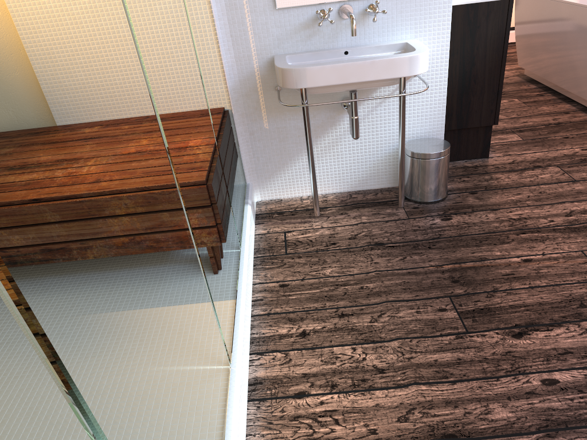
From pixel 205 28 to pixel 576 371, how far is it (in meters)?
1.75

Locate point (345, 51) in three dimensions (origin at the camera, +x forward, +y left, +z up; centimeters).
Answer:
(232, -24, 86)

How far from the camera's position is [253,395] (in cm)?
162

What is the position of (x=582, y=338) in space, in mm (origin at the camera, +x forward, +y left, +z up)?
(1668, -950, -322)

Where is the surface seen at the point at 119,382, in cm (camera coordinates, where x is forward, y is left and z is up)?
(69, 24, -19)

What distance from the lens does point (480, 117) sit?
2.82 metres

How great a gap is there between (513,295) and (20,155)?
178 centimetres

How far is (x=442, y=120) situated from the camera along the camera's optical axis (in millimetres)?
2562

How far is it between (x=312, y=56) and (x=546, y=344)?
60.5 inches

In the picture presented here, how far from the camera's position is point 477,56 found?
2.63 metres

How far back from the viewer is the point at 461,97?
275cm

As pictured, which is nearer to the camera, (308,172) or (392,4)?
(392,4)

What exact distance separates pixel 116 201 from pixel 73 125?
0.47ft

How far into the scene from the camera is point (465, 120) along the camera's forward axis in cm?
283

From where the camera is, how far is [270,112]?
98.5 inches

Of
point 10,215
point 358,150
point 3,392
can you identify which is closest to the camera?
point 3,392

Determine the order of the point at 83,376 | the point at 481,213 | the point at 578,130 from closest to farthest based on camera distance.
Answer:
1. the point at 83,376
2. the point at 481,213
3. the point at 578,130

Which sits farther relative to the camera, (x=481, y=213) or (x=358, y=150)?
(x=358, y=150)

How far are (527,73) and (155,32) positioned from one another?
158 inches

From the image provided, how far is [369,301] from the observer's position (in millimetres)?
1942

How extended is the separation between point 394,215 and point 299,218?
0.47 m

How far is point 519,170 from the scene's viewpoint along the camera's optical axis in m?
2.78

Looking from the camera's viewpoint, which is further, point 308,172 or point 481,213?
point 308,172
